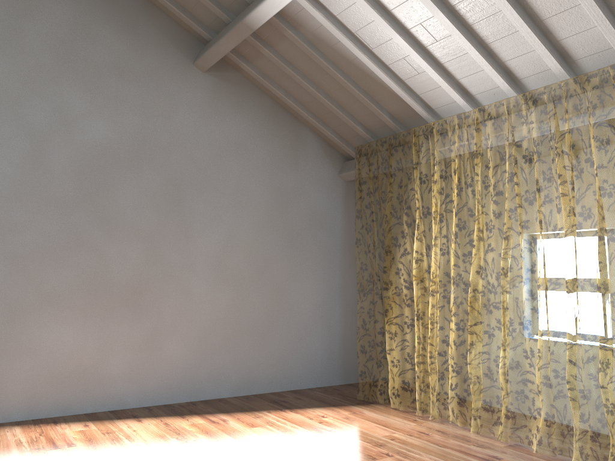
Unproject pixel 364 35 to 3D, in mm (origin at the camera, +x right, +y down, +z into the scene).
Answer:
(462, -1576, 4295)

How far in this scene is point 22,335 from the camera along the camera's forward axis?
4272 millimetres

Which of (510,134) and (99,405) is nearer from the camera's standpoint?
(99,405)

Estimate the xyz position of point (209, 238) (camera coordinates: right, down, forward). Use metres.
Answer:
(-0.96, 0.08, 5.20)

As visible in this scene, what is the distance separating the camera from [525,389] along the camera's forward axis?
38.8ft

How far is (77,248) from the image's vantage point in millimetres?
4542

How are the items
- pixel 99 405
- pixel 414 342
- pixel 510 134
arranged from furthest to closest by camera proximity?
1. pixel 414 342
2. pixel 510 134
3. pixel 99 405

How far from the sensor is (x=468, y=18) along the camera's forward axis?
3.74 meters

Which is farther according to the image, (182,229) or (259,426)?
(182,229)

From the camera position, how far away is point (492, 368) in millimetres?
12540

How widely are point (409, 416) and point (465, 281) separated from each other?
31.4ft

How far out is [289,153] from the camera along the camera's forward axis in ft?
19.0

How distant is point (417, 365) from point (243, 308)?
17.5 meters

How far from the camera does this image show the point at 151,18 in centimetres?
504

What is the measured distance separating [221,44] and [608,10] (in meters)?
3.01

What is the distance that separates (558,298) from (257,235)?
28.6ft

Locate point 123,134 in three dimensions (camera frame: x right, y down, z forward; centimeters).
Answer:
(-167, -87, 482)

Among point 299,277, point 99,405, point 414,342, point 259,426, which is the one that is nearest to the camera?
point 259,426

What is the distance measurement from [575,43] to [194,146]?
335 cm

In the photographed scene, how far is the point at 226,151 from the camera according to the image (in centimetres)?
537

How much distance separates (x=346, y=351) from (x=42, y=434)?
126 inches

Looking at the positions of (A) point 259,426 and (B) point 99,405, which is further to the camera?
(B) point 99,405

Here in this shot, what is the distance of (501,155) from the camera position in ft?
42.9
